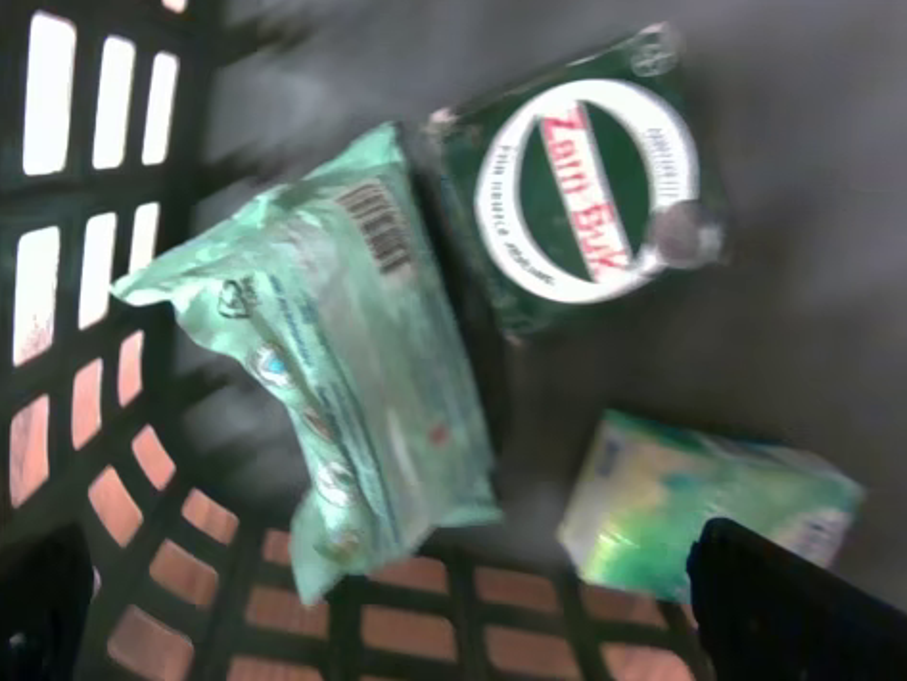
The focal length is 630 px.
1. Fingertips to the green packet near (305, 288), what's the distance? A rough figure will do.
7 cm.
